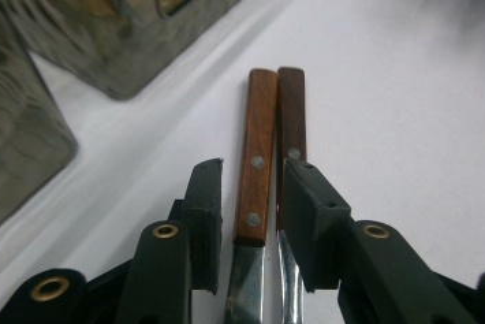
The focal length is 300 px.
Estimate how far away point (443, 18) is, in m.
0.24
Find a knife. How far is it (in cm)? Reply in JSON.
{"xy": [246, 278], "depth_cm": 11.6}
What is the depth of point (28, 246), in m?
0.12
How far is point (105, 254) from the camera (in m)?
0.12
